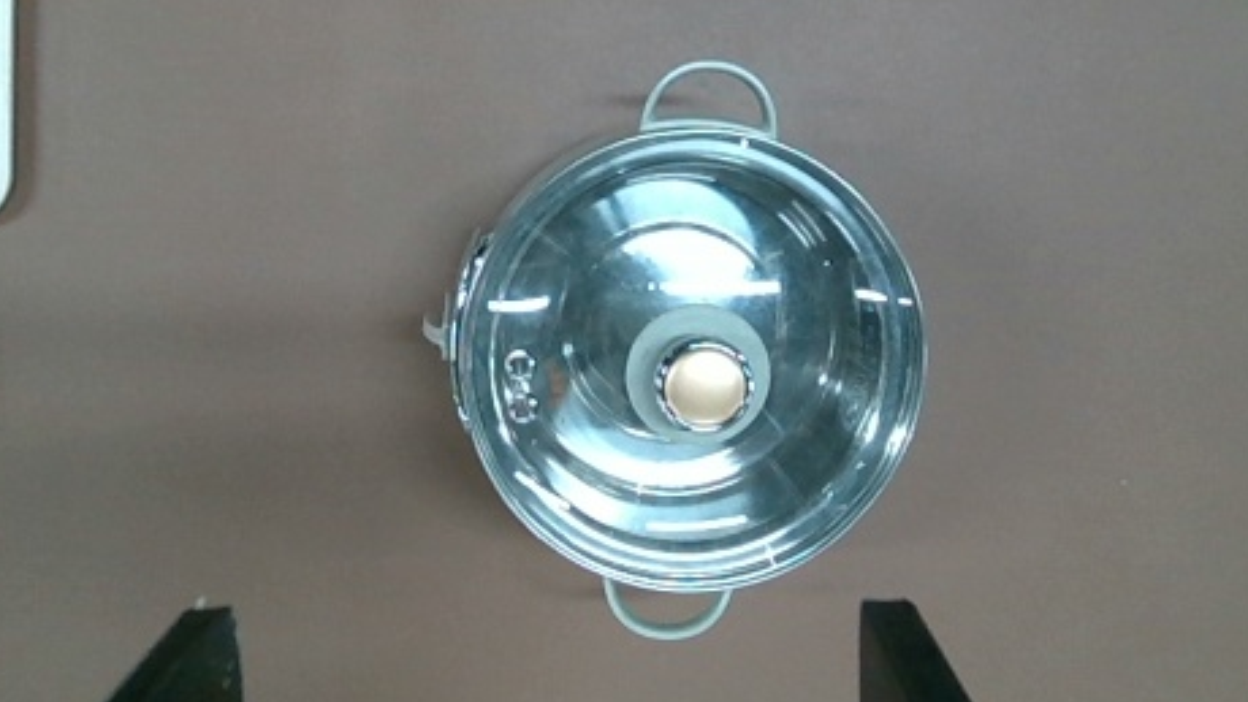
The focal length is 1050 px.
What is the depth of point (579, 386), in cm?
60.8
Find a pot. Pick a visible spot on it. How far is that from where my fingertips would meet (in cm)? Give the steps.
Where the fingertips would meet: at (550, 622), depth ≈ 16.4 cm
Pot: at (682, 342), depth ≈ 49.9 cm
Ahead = object depth − fingertip depth = 49.9 − 16.4 = 33.5 cm
Right of the fingertips ≈ 4.0 cm
Down from the fingertips ≈ -1.1 cm
Straight-line distance = √(ahead² + right² + down²) = √(33.5² + 4.0² + (-1.1)²) = 33.8 cm
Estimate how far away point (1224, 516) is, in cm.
69.7
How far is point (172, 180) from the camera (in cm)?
65.0
